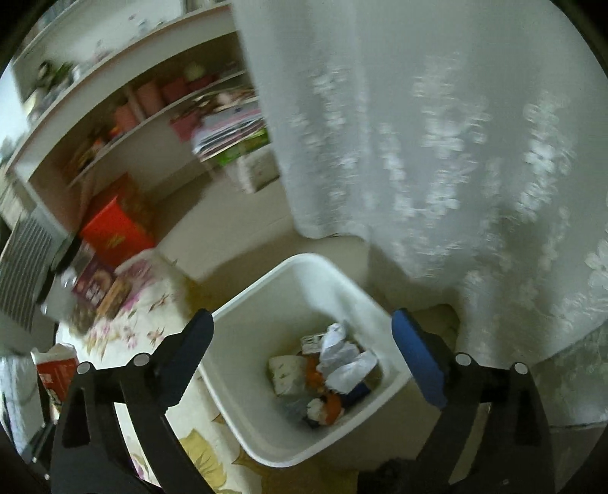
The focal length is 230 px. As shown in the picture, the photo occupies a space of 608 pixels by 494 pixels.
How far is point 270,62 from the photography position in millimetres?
304

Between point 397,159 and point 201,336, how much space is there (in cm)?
25.7

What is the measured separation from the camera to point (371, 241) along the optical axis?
0.451 m

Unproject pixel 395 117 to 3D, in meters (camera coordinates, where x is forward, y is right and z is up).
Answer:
(0.207, 0.097, 0.138)

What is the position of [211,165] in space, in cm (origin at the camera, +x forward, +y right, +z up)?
(115.3, -50.5, 45.1)

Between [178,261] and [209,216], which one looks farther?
[209,216]

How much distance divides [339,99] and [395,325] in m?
0.378

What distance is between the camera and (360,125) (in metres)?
0.355

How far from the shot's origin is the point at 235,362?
1.137 feet

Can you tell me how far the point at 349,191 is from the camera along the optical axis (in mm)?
509

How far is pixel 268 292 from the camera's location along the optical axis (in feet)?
1.098

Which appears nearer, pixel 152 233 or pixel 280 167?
pixel 280 167

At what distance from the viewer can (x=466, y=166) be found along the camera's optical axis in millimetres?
175

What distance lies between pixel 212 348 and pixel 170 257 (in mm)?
650

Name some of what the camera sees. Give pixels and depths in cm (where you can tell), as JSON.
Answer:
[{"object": "white lace curtain", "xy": [437, 133]}, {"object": "red box", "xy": [114, 232], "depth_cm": 71.8}, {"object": "orange peel", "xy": [331, 405], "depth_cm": 33.5}, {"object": "white trash bin", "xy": [266, 300], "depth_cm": 34.3}]

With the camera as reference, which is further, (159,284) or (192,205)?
(192,205)

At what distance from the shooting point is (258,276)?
65.7cm

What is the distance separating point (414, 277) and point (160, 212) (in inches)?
45.58
